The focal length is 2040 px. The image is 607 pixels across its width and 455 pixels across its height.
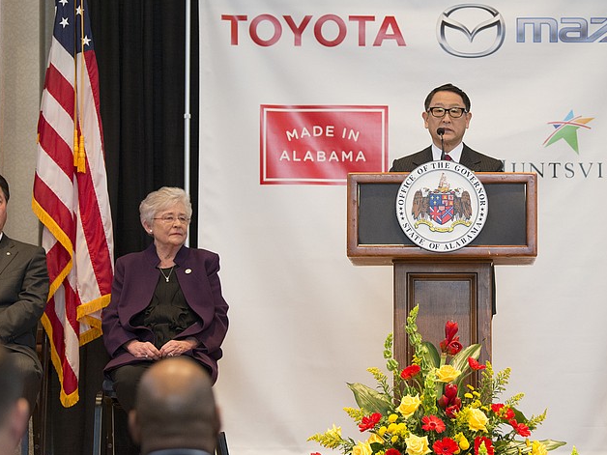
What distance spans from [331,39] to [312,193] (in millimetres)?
794

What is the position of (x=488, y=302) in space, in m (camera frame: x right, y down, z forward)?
(0.62, 0.25, 6.79)

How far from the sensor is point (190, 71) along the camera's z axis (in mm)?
10596

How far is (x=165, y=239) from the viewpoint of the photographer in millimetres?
9258

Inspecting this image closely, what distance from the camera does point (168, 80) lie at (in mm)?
10416

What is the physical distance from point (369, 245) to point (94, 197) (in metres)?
3.44

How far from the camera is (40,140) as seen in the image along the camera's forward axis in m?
9.90

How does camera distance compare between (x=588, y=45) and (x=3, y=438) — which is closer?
(x=3, y=438)

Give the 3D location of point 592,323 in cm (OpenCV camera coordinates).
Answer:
(145, 48, 1024)

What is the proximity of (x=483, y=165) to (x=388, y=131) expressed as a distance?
1.39m

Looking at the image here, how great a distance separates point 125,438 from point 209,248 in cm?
105

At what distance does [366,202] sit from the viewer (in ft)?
22.3

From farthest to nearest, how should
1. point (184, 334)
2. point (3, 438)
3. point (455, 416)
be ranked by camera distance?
point (184, 334) > point (455, 416) > point (3, 438)

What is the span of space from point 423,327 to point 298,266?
341cm

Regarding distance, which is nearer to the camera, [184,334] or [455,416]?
[455,416]

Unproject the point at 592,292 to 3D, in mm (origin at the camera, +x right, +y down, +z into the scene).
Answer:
(1453, 325, 10233)

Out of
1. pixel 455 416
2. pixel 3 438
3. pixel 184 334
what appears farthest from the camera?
pixel 184 334

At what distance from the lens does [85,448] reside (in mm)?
10155

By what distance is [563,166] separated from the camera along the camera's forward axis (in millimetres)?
10273

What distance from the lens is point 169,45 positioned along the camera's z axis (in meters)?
10.4

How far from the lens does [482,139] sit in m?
10.3

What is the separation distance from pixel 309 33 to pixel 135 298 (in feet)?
6.50

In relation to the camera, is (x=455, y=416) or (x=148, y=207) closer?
(x=455, y=416)
